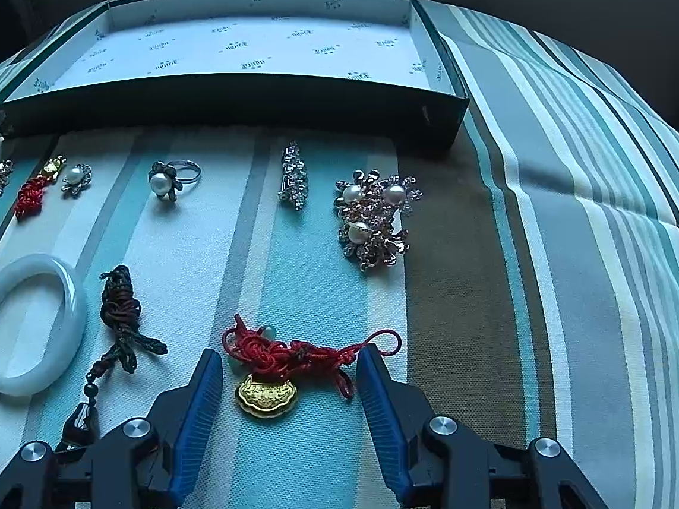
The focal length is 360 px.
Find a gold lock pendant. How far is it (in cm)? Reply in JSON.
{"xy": [268, 392], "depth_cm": 11.8}
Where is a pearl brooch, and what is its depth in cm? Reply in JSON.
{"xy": [369, 220], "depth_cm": 14.7}
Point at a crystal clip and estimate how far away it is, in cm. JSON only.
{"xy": [293, 176], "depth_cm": 16.6}
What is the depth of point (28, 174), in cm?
19.0
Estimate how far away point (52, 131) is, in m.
0.207
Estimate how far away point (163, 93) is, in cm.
18.0
